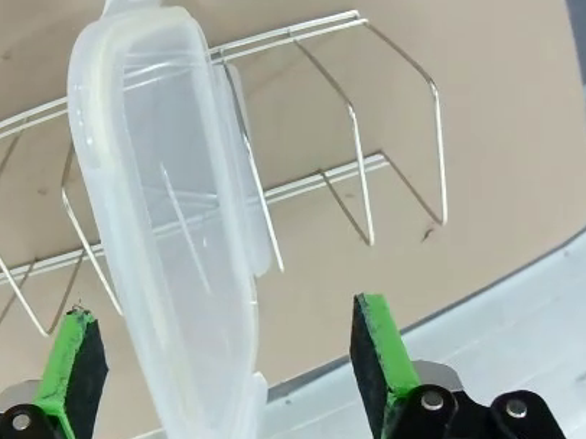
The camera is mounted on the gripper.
Q1. Which sits in front relative to the camera, point column 513, row 208 or point column 22, row 39?
A1. Point column 22, row 39

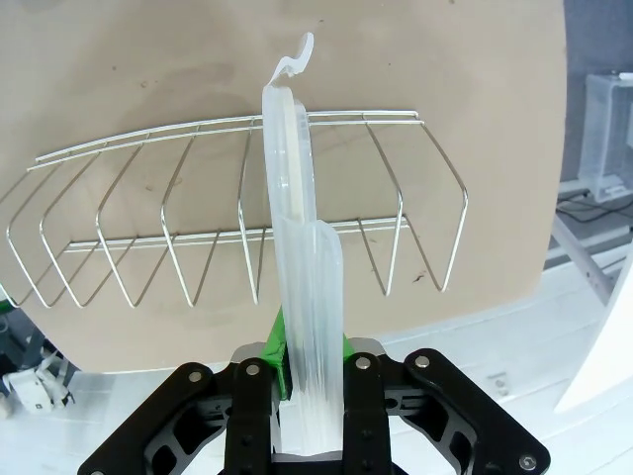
Q2. Which sits in front relative to the camera, point column 600, row 46 or point column 107, row 157?
A2. Point column 107, row 157

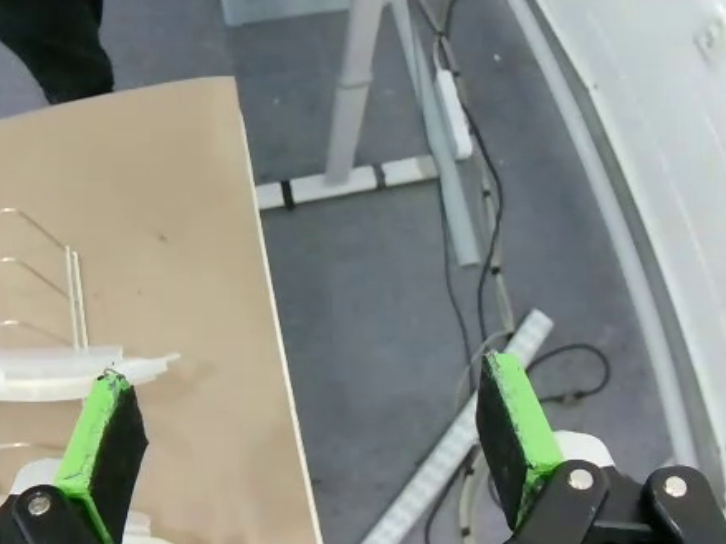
Q3. Which sits in front relative to the camera, point column 467, row 93 or point column 392, row 357?
A3. Point column 392, row 357

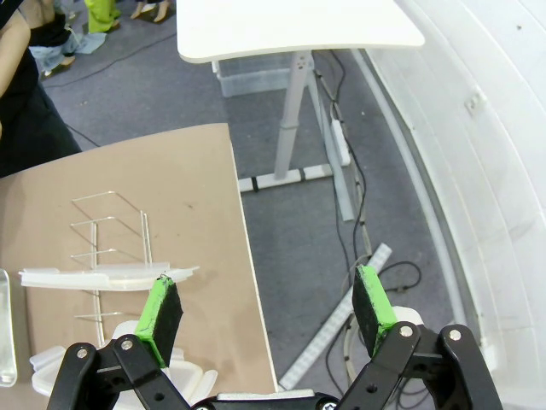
Q4. Which sits in front relative to the camera, point column 81, row 389 or point column 232, row 322?
A4. Point column 81, row 389

